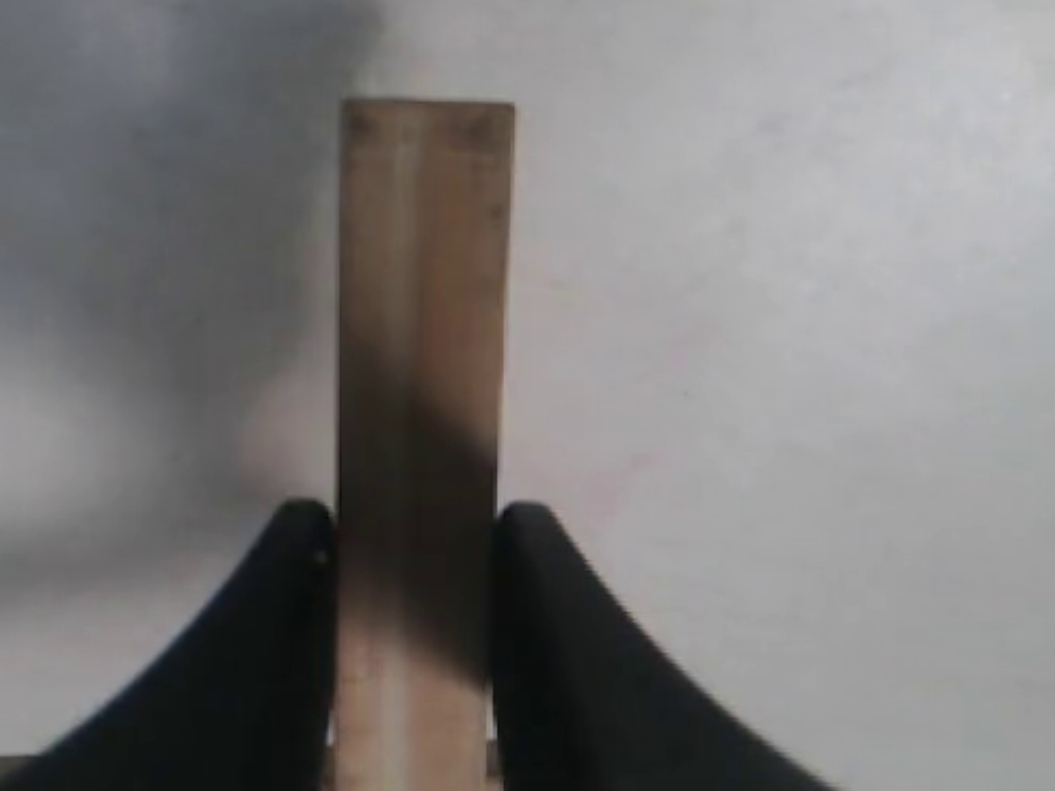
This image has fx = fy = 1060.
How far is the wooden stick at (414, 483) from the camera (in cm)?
10.3
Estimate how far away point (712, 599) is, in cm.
17.5
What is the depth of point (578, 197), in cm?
13.0
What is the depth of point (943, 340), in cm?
14.7
